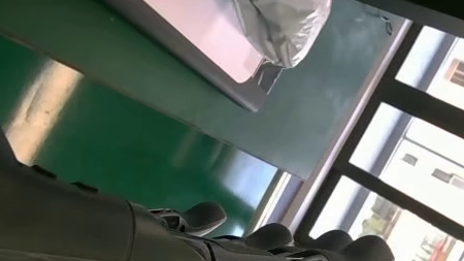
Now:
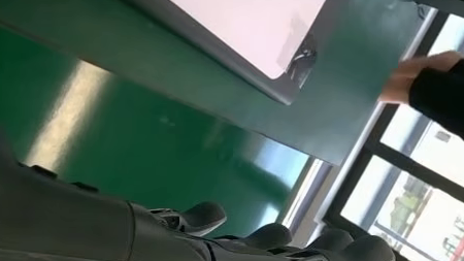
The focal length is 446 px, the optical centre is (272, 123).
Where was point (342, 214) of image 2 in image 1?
[311, 235]
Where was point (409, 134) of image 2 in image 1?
[377, 156]
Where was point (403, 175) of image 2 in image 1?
[371, 197]
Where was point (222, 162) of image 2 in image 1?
[186, 170]
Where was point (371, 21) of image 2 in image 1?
[340, 33]
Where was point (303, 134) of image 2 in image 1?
[271, 145]
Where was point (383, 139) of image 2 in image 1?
[351, 160]
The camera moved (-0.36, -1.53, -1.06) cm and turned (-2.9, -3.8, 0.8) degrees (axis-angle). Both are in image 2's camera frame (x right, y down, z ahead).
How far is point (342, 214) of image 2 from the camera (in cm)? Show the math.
Same point in image 1: (311, 235)
Lens distortion: small
With the camera's turn undone = (311, 235) rotated by (2.9, 3.8, -0.8) degrees = (342, 211)
Disparity in y = 211 − 214 = -3 px, too small to triangulate
Depth ≈ 273.3 cm
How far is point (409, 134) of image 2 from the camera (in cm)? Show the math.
Same point in image 1: (377, 156)
Lens distortion: small
With the camera's turn undone = (377, 156) rotated by (2.9, 3.8, -0.8) degrees = (409, 132)
Disparity in y = 132 − 134 = -2 px, too small to triangulate
Depth ≈ 280.3 cm
